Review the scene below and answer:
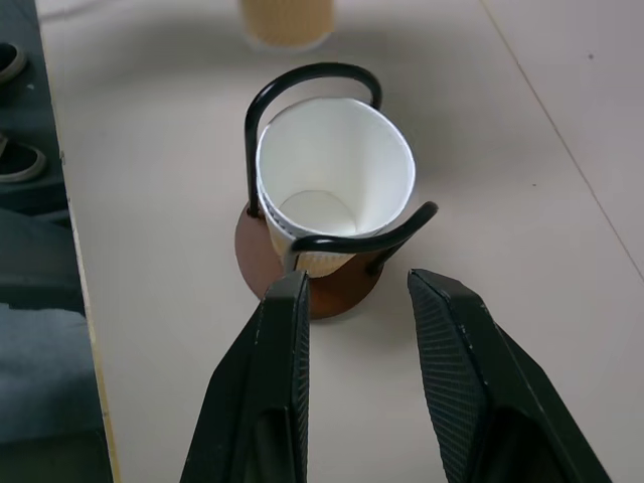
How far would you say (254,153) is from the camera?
0.202 metres

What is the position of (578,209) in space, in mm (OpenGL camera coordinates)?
(217, 28, -330)

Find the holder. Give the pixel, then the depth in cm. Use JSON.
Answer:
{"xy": [332, 294], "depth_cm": 26.8}

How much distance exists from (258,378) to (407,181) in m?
0.145

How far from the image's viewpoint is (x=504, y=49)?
0.379m

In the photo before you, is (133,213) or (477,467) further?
(133,213)

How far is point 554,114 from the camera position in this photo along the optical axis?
361 mm

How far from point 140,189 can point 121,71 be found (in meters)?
0.106

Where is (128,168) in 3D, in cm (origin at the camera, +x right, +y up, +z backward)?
(-13.7, 5.4, -28.7)

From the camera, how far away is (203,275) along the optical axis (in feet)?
0.887

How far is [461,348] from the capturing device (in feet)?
0.224

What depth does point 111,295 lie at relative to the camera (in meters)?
0.258

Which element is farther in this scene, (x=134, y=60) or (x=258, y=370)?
(x=134, y=60)

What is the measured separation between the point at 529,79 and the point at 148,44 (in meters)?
0.342

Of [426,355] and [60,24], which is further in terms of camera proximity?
[60,24]

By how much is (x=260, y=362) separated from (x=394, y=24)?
1.264 feet

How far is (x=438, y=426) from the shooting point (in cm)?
8.0

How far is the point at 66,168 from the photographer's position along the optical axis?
0.280 meters
